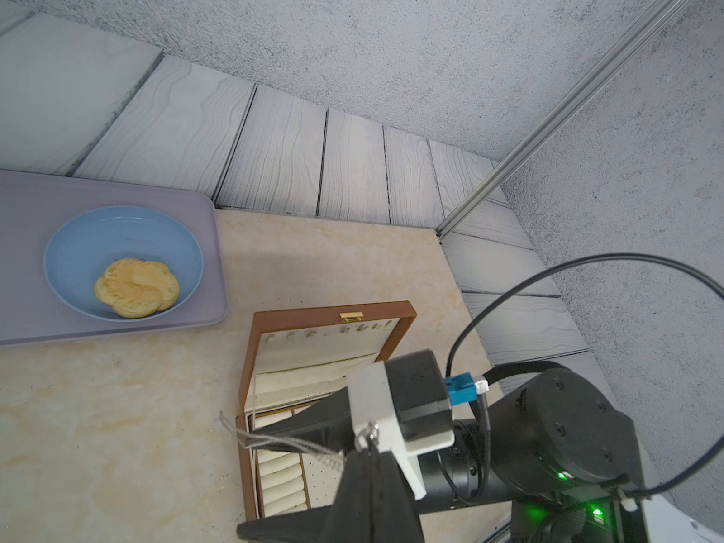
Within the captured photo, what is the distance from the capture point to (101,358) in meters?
0.416

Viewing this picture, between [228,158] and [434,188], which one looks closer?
[228,158]

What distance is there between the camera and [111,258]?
475 millimetres

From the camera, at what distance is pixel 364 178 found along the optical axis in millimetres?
720

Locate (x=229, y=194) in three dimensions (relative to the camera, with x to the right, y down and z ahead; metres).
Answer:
(-0.274, -0.147, 0.634)

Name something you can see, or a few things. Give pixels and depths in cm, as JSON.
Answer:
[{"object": "blue plate", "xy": [102, 235], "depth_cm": 48.1}]

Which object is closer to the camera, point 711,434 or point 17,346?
point 17,346

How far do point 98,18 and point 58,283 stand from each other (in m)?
0.327

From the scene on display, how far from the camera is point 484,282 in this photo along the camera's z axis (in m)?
0.845

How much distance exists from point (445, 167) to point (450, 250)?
245mm

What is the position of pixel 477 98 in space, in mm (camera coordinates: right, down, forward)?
(240, -333, 648)

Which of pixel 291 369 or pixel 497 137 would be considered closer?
pixel 291 369

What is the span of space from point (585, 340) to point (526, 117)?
49.7cm

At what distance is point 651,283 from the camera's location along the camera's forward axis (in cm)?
60.0

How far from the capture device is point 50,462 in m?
0.347

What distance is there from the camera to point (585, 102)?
0.690 metres

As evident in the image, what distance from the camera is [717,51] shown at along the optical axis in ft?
1.788

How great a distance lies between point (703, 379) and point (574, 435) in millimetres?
637
